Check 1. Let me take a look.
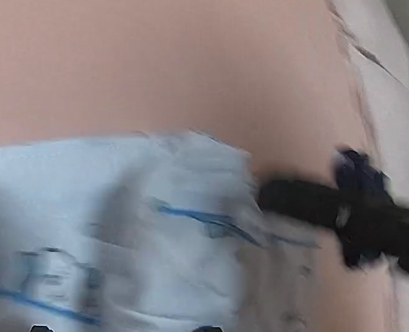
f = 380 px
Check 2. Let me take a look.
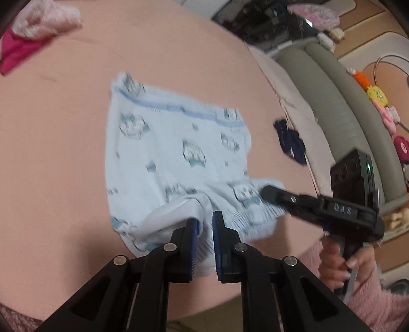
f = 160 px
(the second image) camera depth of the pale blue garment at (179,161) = 9 in
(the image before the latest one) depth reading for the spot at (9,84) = 5 in
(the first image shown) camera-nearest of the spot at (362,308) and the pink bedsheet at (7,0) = The pink bedsheet at (7,0)
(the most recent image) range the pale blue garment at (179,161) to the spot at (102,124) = 5 in
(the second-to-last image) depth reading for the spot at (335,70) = 17 in
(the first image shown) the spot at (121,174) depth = 6 in
